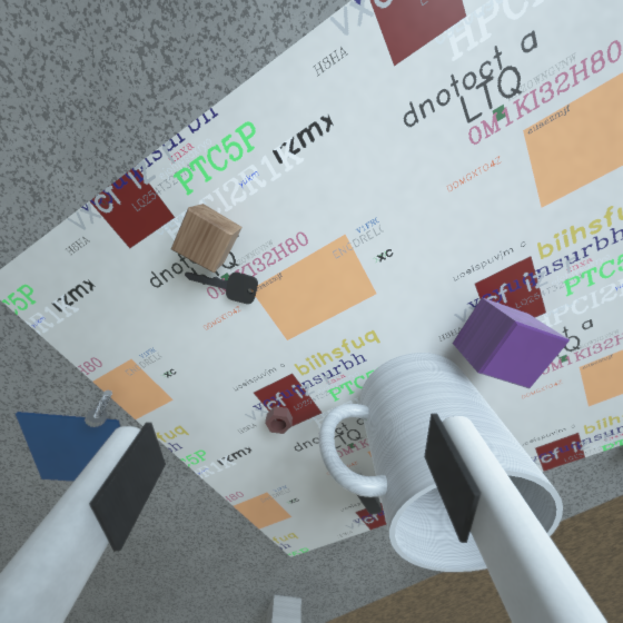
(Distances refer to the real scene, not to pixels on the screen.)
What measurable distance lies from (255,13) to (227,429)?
0.909 feet

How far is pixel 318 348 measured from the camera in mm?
220

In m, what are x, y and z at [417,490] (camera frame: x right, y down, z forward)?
(0.051, 0.086, 0.141)

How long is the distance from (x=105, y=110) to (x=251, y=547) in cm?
42.3

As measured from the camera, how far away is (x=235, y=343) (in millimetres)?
218

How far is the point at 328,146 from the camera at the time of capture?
0.538ft

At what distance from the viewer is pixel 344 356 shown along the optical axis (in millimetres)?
223

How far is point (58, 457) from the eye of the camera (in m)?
0.27

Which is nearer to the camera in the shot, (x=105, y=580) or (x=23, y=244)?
(x=23, y=244)

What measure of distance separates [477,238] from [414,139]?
0.241 ft

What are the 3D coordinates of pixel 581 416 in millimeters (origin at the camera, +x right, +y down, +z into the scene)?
(233, 91, 251)

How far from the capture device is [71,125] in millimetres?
161

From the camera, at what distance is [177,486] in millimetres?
289

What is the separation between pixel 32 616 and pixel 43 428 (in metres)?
0.26

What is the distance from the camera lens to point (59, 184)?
0.568 feet

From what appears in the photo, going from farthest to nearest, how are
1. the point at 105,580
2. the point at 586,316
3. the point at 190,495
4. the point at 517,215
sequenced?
1. the point at 105,580
2. the point at 190,495
3. the point at 586,316
4. the point at 517,215

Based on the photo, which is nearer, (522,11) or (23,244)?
(522,11)

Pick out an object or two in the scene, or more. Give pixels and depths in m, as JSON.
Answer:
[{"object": "cube", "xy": [206, 237], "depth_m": 0.159}, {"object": "block", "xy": [507, 344], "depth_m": 0.174}, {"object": "nut", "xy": [278, 424], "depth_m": 0.247}, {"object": "mug", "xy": [405, 470], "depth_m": 0.153}, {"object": "tile", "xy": [62, 443], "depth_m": 0.259}, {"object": "key", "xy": [231, 286], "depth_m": 0.195}]
